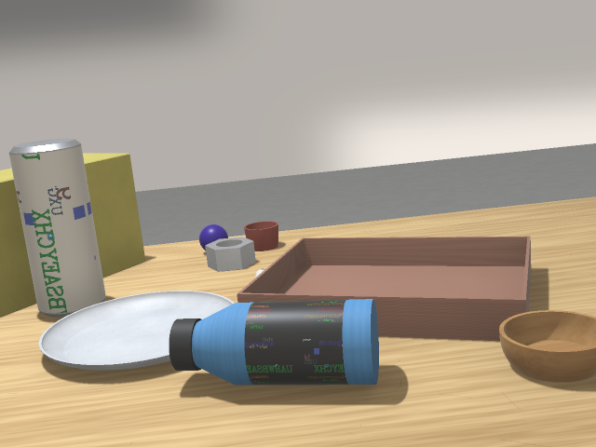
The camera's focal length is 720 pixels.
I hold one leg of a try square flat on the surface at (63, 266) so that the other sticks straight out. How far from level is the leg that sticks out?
Around 0°
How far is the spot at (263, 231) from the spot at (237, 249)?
Around 6 centimeters
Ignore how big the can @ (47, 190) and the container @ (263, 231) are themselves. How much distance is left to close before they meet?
Around 16 centimeters
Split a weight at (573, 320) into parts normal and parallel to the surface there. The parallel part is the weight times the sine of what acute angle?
Around 86°
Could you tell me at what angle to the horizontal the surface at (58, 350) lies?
Around 25°
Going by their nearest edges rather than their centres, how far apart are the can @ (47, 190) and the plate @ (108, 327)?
Around 2 centimeters
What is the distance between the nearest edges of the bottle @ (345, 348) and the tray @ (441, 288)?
Around 4 centimeters
